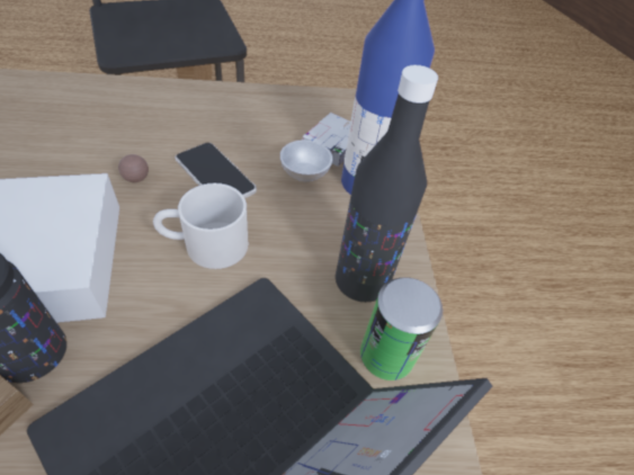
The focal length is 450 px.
### distance camera the spot at <624, 196>
Measure in millimetres. Reply in plain English.
The camera is separated from the spot at <624, 196> by 1821mm.

### distance camera the mug at <210, 214>
Measure in millimetres. Reply in plain English.
The camera is separated from the mug at <210, 214> by 638mm.

### distance camera the bottle at <386, 194>
Measure in millimetres. Reply in plain English.
The camera is separated from the bottle at <386, 194> by 446mm.

### distance camera the box at <48, 236>
Measure in millimetres. Reply in plain English.
The camera is separated from the box at <48, 236> by 534mm.

### distance camera the can at <400, 328>
Measure in millimetres. Reply in plain English.
The camera is separated from the can at <400, 328> by 433mm.

